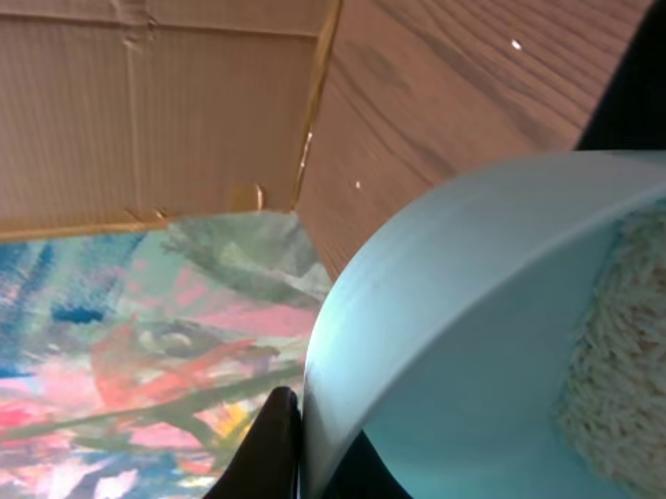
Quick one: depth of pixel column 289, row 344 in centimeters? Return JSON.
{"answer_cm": 82.7}
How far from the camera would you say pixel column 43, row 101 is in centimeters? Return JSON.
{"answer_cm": 36.3}
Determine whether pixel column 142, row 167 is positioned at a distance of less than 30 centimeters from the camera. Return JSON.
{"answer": false}
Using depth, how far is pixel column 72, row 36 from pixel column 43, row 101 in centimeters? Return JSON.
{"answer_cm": 6.3}
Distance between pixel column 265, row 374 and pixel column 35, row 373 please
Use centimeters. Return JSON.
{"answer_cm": 39.8}
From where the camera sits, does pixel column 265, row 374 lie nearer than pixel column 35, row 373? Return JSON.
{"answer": false}
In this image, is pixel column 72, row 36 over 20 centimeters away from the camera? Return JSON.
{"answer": true}
